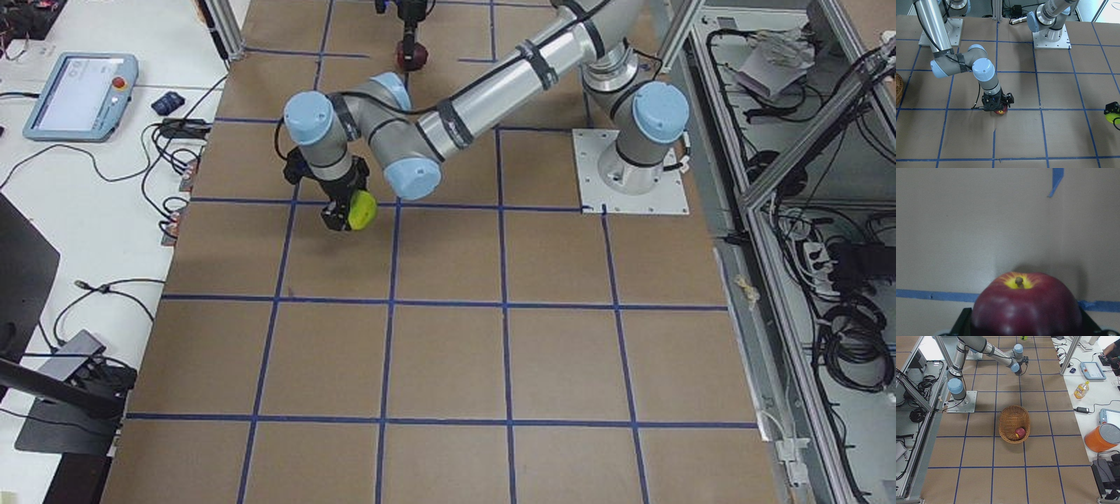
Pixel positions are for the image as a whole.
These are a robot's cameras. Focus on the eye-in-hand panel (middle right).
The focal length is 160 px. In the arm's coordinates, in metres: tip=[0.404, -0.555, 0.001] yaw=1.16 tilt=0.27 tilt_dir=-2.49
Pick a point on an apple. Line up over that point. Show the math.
Apple: at (1025, 304)
Where the gripper would land: (1021, 309)
Error right in the image ≈ 0.013 m
Error up in the image ≈ 0.021 m
Image right, in the arm's axes = (cos(yaw), sin(yaw)) = (cos(1.16), sin(1.16)) = (0.399, 0.917)
Image up, in the arm's axes = (-sin(yaw), cos(yaw)) = (-0.917, 0.399)
Move = error right * image right + error up * image up = 0.013 * (0.399, 0.917) + 0.021 * (-0.917, 0.399) = (-0.014, 0.020) m
Target = tip + move = (0.404, -0.555) + (-0.014, 0.020) = (0.390, -0.535) m
Length of the move = sqrt((-0.014)^2 + 0.020^2) = 0.024 m
Lined up already (within 0.02 m)? 0.024 >= 0.02, so no
